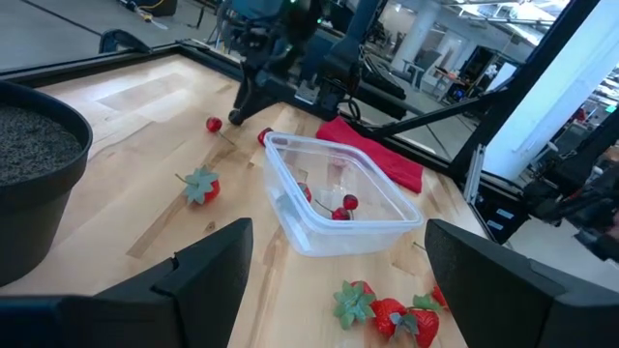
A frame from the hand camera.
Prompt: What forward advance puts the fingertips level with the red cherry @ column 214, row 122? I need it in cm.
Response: 37.5 cm.

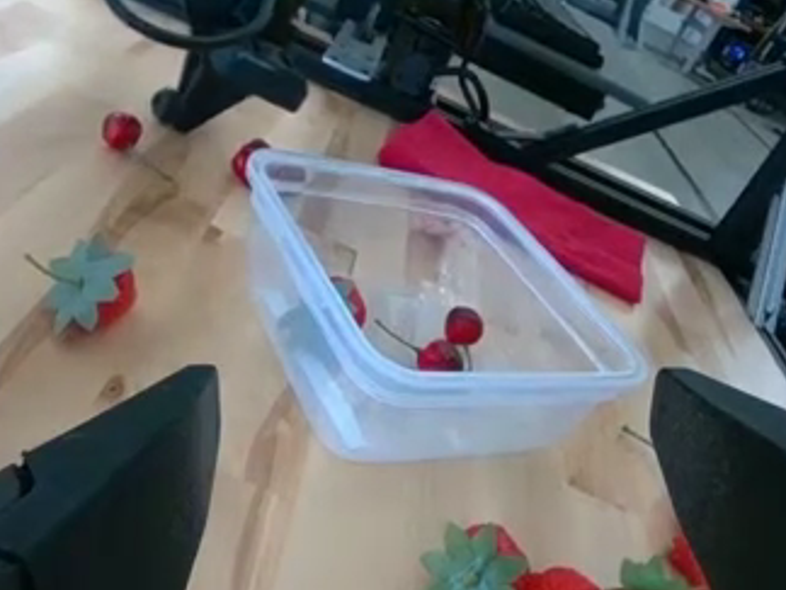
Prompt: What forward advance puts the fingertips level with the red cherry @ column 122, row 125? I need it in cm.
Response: 37.6 cm.

